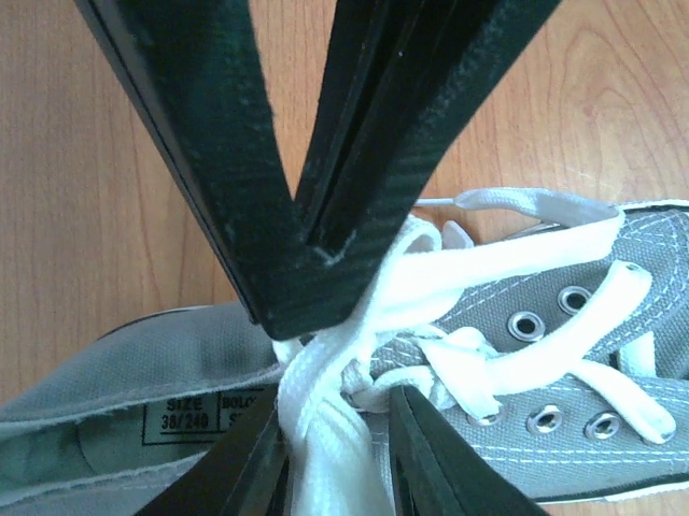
In this wrist-cam shot, is the sneaker @ (556, 362) on the left or the right side of the fingers?
Right.

What is the distance between the camera and the sneaker @ (556, 362)?
About 9.7 centimeters.

